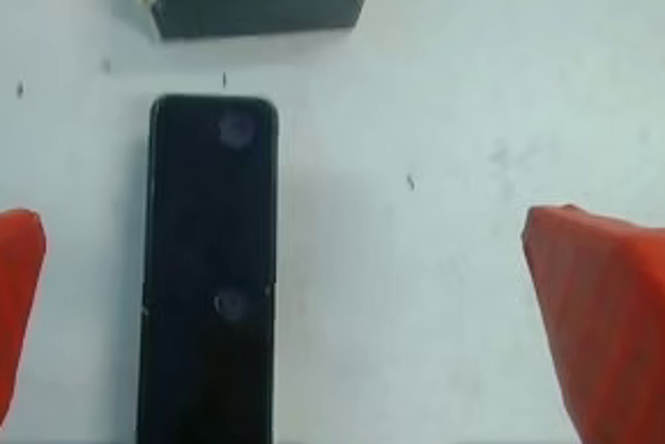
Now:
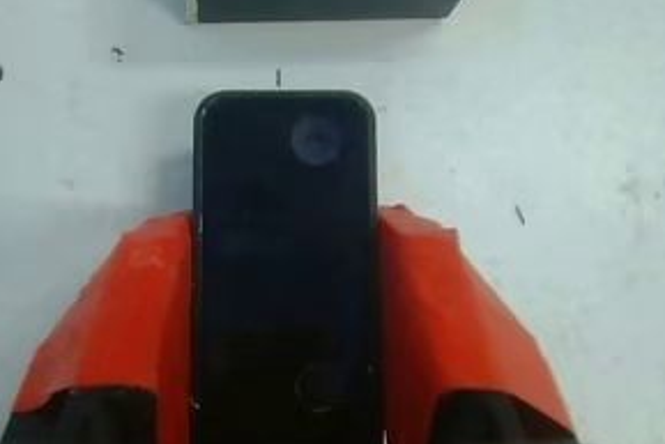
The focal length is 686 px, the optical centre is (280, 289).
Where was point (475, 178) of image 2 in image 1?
[374, 151]
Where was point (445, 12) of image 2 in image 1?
[346, 25]
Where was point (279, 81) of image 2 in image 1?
[224, 82]
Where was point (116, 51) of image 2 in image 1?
[105, 65]
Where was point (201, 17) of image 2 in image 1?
[164, 38]
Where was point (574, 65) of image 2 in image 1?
[455, 62]
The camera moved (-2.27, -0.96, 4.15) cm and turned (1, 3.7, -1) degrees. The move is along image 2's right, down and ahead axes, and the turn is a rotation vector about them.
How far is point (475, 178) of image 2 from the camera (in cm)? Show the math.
Same point in image 1: (374, 151)
Lens distortion: small
Corrected for the turn = (374, 151) rotated by (-1, -3.7, 1) degrees = (331, 166)
Shift in x = 331 - 475 = -144 px
Pixels from centre = 331 - 280 = 51 px
Depth = (focal length * move right - pixels from centre * move ahead) / shift = (686 * (-2.27) - 51 * 4.15) / (-144) = (-1557.22 - 211.65) / (-144) = -1768.87 / (-144) = 12.3 cm
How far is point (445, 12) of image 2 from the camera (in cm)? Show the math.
Same point in image 1: (346, 25)
Lens distortion: small
Corrected for the turn = (346, 25) rotated by (-1, -3.7, 1) degrees = (306, 41)
Shift in x = 306 - 445 = -139 px
Pixels from centre = 306 - 280 = 26 px
Depth = (focal length * move right - pixels from centre * move ahead) / shift = (686 * (-2.27) - 26 * 4.15) / (-139) = (-1557.22 - 107.9) / (-139) = -1665.12 / (-139) = 12.0 cm
